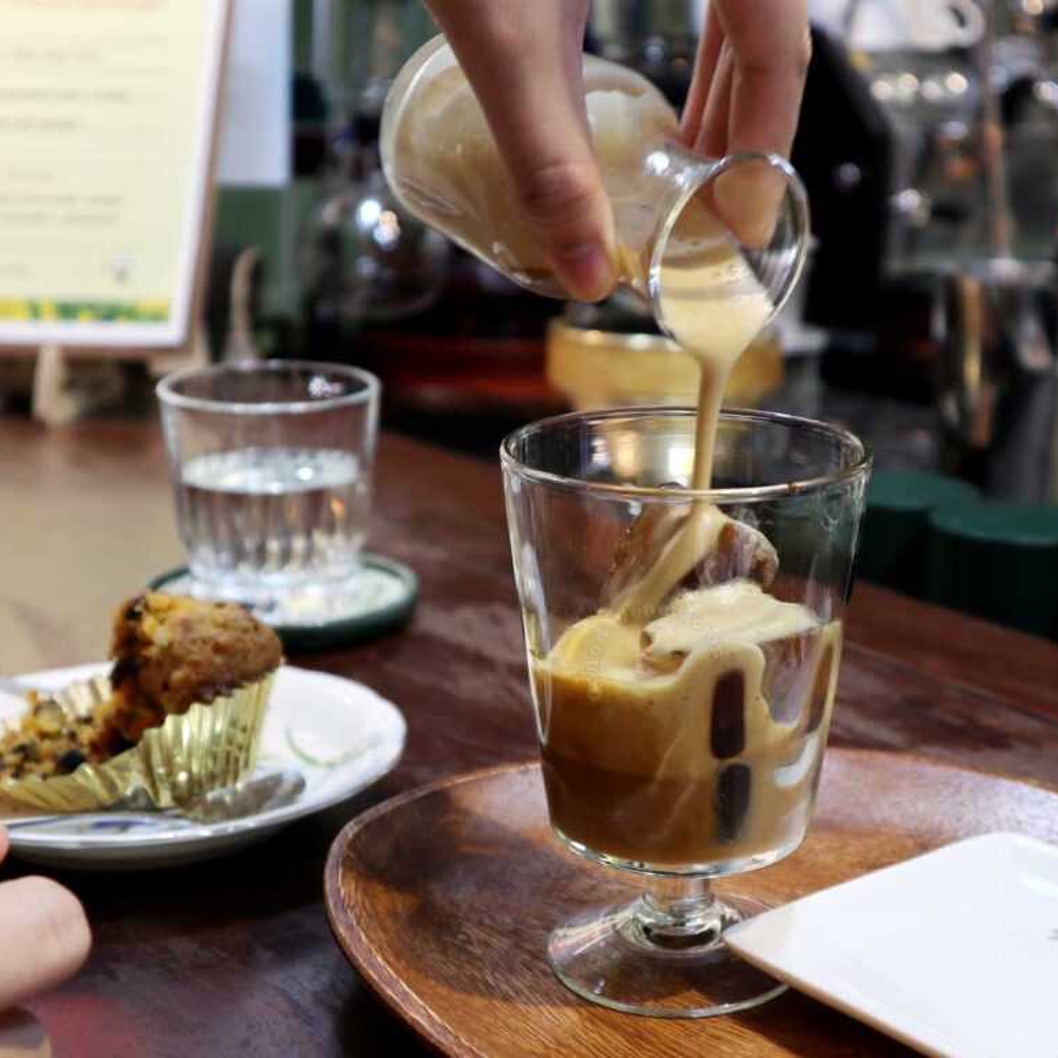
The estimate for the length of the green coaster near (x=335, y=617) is 3 in.
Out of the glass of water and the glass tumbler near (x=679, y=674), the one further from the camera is the glass of water.
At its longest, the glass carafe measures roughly 4 in.
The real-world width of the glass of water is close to 3 in.
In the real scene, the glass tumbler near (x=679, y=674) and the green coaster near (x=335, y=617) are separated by 10 in, point to point.
